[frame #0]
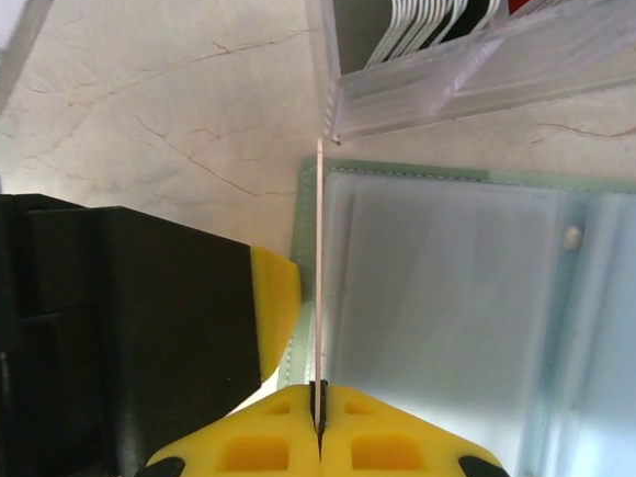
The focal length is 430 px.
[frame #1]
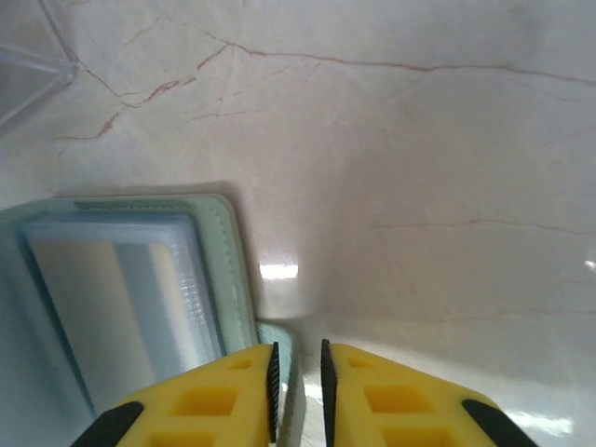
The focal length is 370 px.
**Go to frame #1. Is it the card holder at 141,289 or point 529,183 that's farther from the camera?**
It would be the card holder at 141,289.

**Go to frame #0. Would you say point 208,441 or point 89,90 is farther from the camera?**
I'd go with point 89,90.

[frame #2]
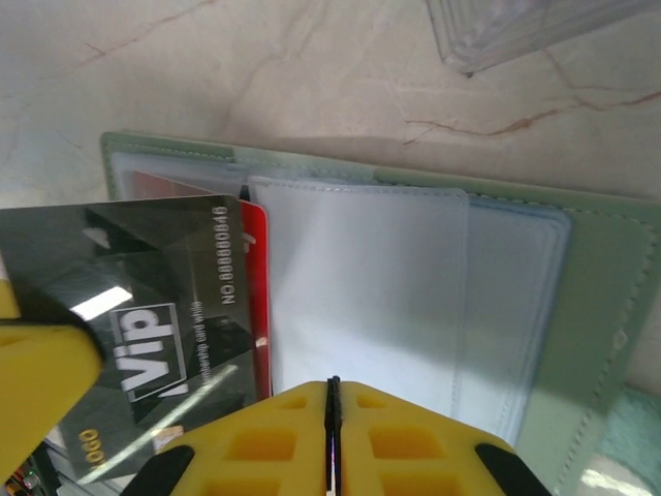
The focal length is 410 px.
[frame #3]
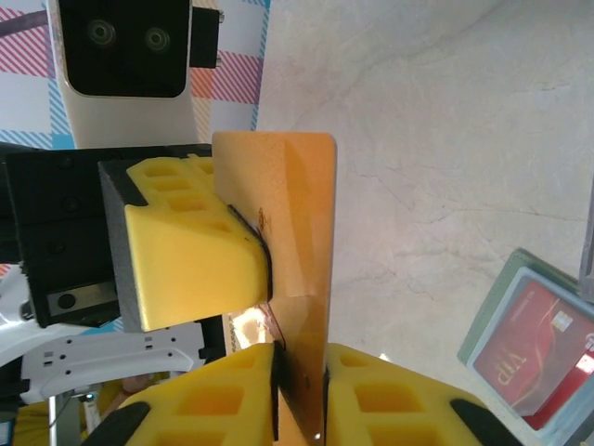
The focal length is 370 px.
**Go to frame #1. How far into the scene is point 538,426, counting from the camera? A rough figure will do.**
I'd estimate 92 millimeters.

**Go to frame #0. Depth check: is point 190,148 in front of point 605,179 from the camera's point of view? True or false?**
false

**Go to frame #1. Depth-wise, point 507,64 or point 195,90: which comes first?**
Pretty sure it's point 507,64.

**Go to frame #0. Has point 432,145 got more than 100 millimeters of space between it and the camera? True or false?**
true

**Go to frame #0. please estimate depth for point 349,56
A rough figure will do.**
Its depth is about 135 millimeters.

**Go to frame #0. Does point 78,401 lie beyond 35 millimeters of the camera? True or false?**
true

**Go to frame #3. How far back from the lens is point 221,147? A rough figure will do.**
Depth: 102 millimeters.

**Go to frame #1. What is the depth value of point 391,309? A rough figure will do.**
Roughly 94 millimeters from the viewpoint.

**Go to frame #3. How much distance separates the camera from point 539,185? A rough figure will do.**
About 238 millimeters.

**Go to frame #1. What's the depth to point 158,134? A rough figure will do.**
Point 158,134 sits about 99 millimeters away.

